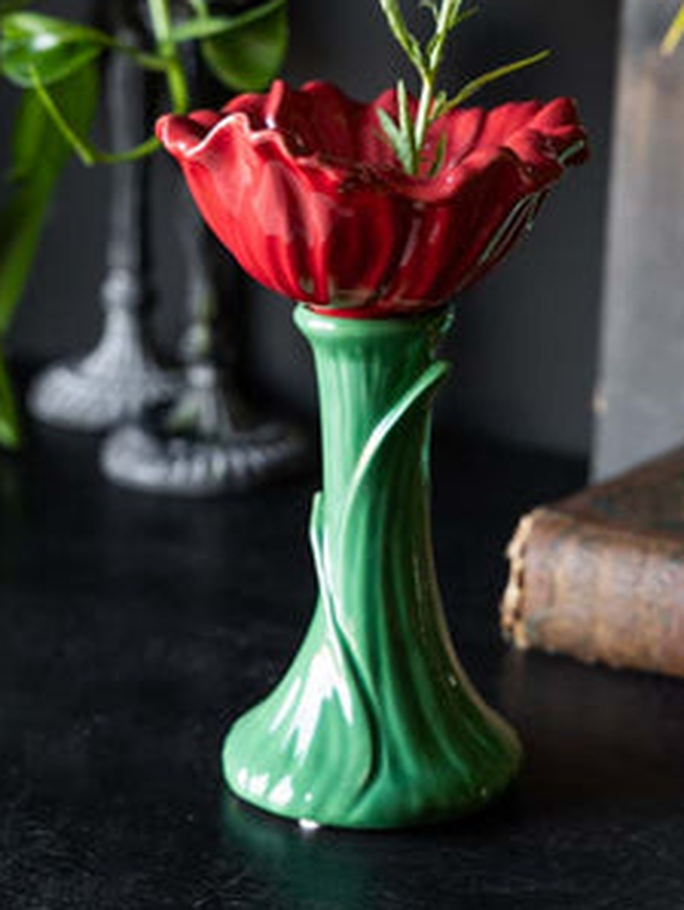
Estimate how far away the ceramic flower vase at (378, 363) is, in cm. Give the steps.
Edge pixels: (388, 90), (337, 826)
True size: about 19.3 cm
Apparent size = sqrt((388 - 337)^2 + (826 - 90)^2) = 738 px
Focal length: about 3720 px
Distance = focal length * true size / apparent size = 3720 * 19.3 / 738 = 97.3 cm
